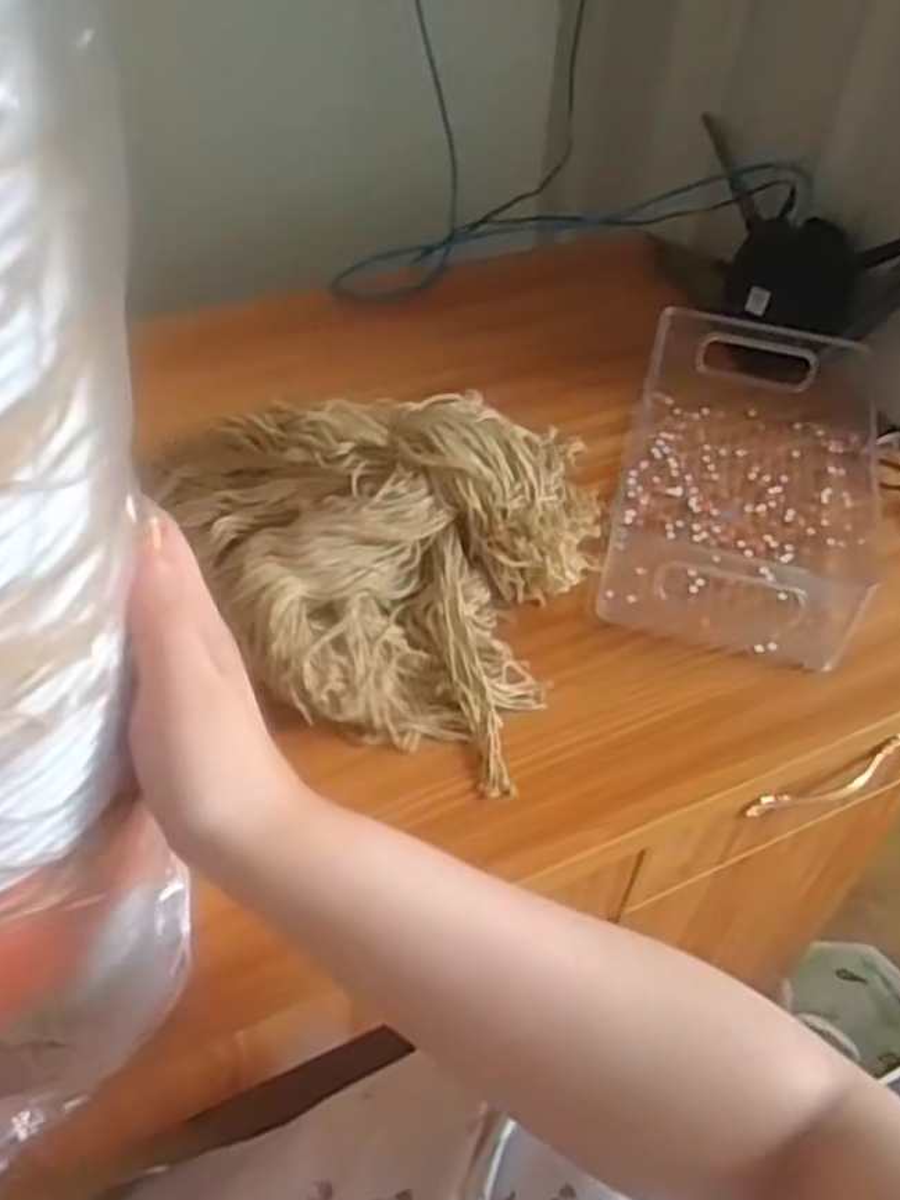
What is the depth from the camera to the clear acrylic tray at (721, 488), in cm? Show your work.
Edges: (787, 330), (719, 649)
Physical size across the line of sight ≈ 22.1 cm
Size in the image = √((787 − 719)² + (649 − 330)²) = 326 px
Focal length ≈ 1010 px
Depth = focal length × physical size / size in the image = 1010 × 22.1 / 326 = 68.5 cm
